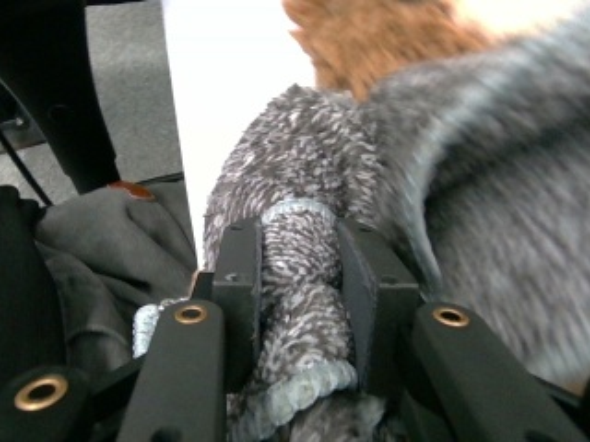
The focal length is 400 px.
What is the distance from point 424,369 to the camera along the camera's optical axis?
66mm

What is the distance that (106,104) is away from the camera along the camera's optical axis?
115.5 cm

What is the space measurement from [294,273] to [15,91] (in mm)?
391

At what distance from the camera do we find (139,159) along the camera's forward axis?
1054 mm

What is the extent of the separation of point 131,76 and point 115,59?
0.363 ft

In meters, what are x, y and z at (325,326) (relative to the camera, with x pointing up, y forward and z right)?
(-0.022, 0.084, 0.006)

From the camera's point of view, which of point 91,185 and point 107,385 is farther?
point 91,185

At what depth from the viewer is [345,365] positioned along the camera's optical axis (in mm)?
80

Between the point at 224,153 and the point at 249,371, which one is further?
the point at 224,153

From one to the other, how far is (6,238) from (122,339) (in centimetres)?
8.7

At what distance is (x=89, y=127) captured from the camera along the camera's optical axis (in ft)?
1.34

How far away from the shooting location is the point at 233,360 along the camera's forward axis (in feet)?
0.26

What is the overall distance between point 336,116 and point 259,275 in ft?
0.26

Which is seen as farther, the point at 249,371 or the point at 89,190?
the point at 89,190

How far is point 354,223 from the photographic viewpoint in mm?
102

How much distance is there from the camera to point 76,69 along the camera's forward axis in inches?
13.97

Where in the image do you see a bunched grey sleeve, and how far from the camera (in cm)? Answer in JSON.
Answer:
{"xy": [310, 157], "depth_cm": 13.0}

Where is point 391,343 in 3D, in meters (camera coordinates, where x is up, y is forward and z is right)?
(-0.023, 0.078, 0.018)
